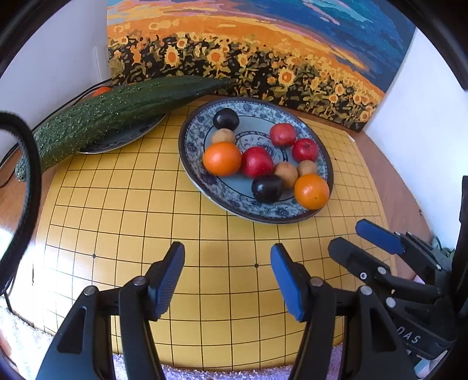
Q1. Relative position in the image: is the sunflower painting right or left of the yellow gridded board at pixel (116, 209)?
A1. right

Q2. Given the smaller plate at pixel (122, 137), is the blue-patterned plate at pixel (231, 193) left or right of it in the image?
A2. right

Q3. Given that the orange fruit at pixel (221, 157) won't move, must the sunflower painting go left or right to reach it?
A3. left

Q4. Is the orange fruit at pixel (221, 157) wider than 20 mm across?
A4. yes

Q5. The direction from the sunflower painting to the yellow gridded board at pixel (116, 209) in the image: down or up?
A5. down

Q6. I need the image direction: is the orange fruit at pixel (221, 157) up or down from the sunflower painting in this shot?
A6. down

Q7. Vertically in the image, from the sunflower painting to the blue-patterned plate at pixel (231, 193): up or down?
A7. down

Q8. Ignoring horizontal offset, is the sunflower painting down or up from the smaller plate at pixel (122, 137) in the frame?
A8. up

